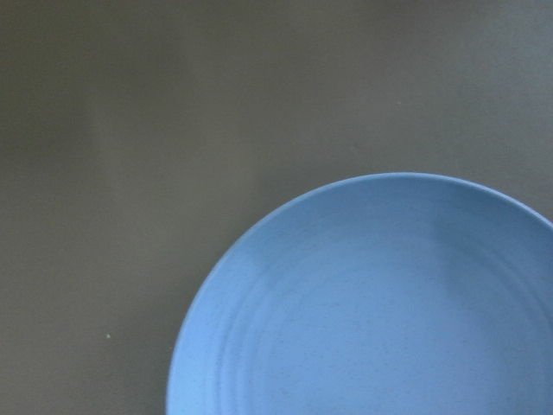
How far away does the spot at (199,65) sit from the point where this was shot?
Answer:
Its depth is about 220 millimetres.
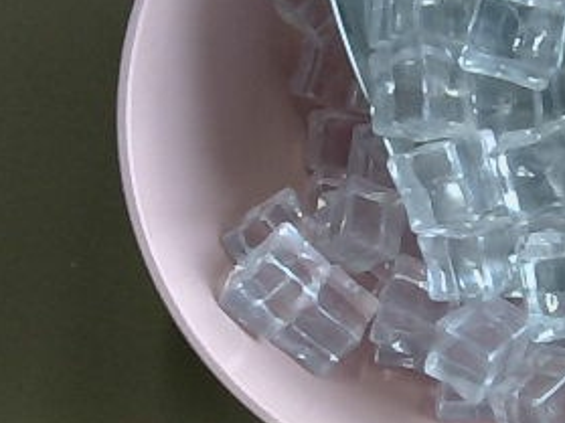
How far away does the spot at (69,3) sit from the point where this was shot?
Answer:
Its depth is about 354 millimetres.
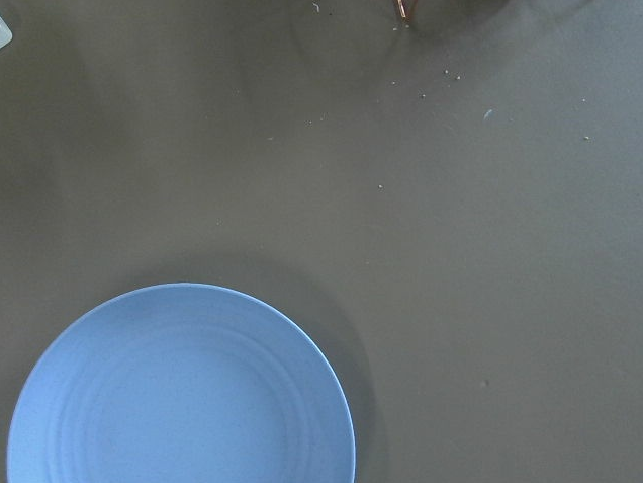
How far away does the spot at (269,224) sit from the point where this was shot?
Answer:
Its depth is about 341 millimetres.
